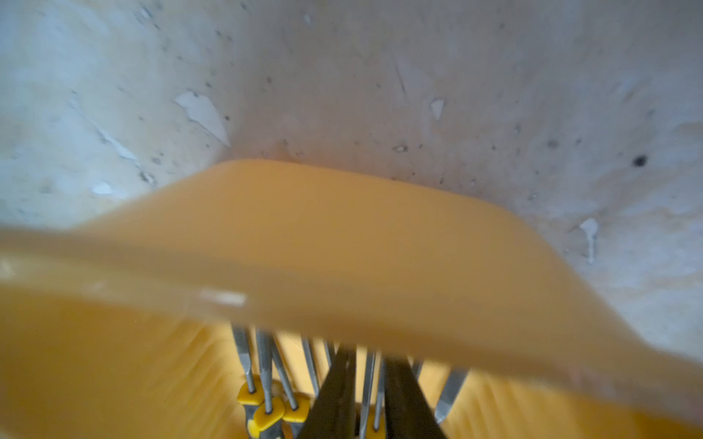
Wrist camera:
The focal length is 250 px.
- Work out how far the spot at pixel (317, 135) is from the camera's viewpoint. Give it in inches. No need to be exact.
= 3
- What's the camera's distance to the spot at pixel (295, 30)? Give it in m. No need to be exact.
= 0.07
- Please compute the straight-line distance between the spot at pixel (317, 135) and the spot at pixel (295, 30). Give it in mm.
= 28
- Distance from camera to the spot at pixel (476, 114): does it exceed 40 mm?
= yes
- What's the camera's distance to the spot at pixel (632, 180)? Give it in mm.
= 81
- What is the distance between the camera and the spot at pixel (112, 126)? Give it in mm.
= 91
